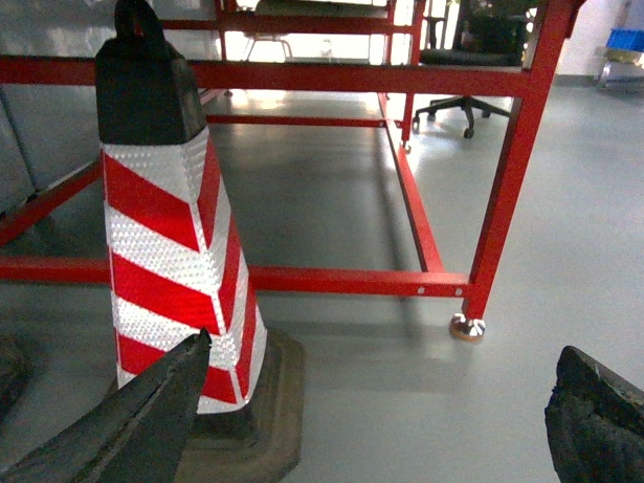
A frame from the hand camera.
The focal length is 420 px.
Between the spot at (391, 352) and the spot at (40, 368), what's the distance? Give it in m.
approx. 0.710 m
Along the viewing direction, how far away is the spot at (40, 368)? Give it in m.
approx. 0.833 m
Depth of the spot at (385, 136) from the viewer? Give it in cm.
approx. 227.7 cm
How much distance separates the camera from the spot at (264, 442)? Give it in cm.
approx. 66.9 cm
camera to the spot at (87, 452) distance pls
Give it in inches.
approx. 2.5 in
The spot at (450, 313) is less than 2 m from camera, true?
yes
